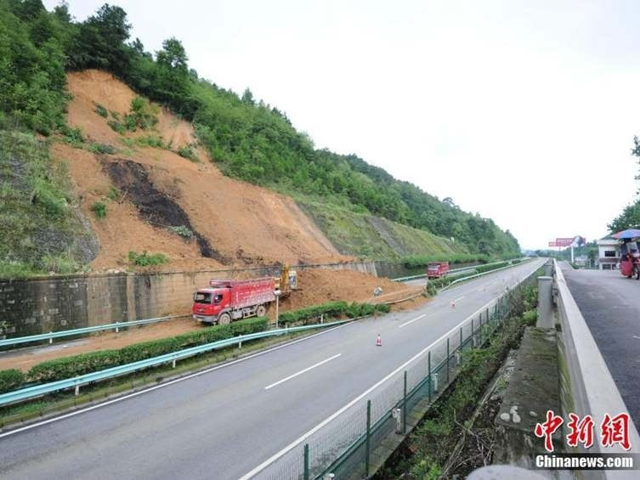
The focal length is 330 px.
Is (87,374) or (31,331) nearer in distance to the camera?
(87,374)

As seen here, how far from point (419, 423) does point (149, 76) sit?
158ft

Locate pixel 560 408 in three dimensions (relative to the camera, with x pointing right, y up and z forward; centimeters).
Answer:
(330, -232, 470)

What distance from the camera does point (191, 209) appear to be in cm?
2790

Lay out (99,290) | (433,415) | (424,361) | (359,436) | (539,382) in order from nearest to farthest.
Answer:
(539,382), (359,436), (433,415), (424,361), (99,290)

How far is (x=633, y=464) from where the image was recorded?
6.67 ft

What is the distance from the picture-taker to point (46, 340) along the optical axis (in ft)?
47.1

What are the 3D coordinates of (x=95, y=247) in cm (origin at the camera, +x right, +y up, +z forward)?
(-1347, -46, 1930)

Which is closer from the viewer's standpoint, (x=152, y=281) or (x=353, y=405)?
(x=353, y=405)

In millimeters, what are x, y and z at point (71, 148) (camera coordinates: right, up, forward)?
(-19647, 7258, 25379)

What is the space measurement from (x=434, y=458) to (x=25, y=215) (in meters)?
22.1

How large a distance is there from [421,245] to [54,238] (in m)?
57.2

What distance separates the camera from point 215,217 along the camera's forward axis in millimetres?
28937

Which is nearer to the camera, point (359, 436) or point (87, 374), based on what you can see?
point (359, 436)

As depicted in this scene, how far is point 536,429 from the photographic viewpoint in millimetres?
3957

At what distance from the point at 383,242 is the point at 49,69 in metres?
42.6

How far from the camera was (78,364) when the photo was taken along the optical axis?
10.2 m

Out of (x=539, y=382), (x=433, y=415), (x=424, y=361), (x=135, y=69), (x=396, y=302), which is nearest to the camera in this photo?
(x=539, y=382)

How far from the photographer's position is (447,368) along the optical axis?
11.2 metres

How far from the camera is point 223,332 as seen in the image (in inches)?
573

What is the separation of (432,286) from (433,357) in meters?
19.9

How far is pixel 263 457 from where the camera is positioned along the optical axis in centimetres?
721

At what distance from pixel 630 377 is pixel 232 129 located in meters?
48.4
